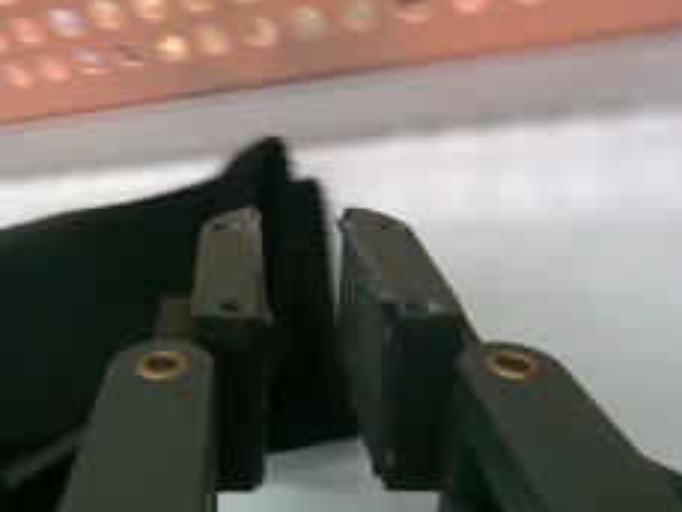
> At what distance from the camera does the cuff @ (296,308) appear? Use inches. Answer in a sentence.
Seen from the camera, the cuff @ (296,308) lies at a depth of 5.4 inches.
> For this image, determine the depth of the spot at pixel (314,28). Use inches. Answer in a sentence.
The spot at pixel (314,28) appears at a camera distance of 7.4 inches.
> Tell me the distance between the camera and the spot at pixel (305,331). Use inches. Answer in a sentence.
The range from the camera to the spot at pixel (305,331) is 5.1 inches.
> Which one is more in the foreground, the spot at pixel (221,49) or the spot at pixel (588,132)? Answer in a sentence.
In the depth comparison of the spot at pixel (221,49) and the spot at pixel (588,132), the closer one is the spot at pixel (588,132).
> How far does the camera sit from the spot at pixel (504,233)? Use inches. Answer in a sentence.
The scene depth at the spot at pixel (504,233) is 6.1 inches.
> Please report the distance between the lens and the spot at pixel (448,102). Use inches. Answer in a sentence.
The distance from the camera to the spot at pixel (448,102) is 7.3 inches.
> The spot at pixel (427,111) — depth? Use inches. Answer in a sentence.
The distance from the camera to the spot at pixel (427,111) is 7.4 inches.
